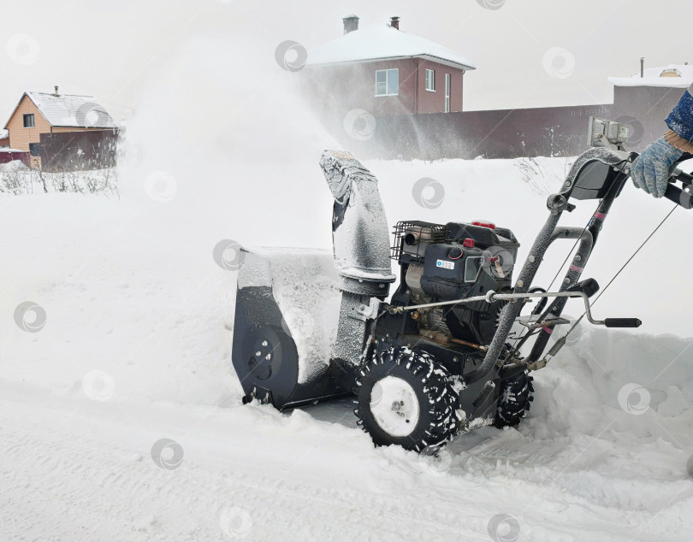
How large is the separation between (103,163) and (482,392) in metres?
17.0

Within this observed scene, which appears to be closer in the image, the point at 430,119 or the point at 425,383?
the point at 425,383

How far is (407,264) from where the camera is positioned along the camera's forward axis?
13.8 ft

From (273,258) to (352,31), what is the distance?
31.3 meters

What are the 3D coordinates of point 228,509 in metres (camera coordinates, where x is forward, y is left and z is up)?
(3.13, 0.58, -1.18)

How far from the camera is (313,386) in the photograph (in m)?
4.47

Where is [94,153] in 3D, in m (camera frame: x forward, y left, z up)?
(22.28, 8.86, 4.14)

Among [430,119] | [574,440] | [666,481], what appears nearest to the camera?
[666,481]

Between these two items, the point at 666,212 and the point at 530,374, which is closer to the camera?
the point at 530,374

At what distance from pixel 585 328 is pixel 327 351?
2306 millimetres

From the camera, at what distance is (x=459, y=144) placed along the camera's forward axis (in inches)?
762

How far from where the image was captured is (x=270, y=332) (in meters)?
4.45

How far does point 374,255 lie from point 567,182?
1303 mm

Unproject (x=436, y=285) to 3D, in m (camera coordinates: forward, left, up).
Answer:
(3.94, -0.56, -0.09)

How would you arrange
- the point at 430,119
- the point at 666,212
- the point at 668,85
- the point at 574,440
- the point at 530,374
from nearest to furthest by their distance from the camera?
the point at 574,440, the point at 530,374, the point at 666,212, the point at 430,119, the point at 668,85

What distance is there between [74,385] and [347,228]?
2484 millimetres

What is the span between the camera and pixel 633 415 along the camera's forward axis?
14.6ft

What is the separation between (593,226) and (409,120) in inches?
645

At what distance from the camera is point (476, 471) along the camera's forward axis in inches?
145

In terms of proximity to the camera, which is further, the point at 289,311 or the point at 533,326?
the point at 289,311

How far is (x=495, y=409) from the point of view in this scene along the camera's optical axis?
417 cm

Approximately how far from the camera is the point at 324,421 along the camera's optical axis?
440 centimetres

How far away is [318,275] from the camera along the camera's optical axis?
479cm
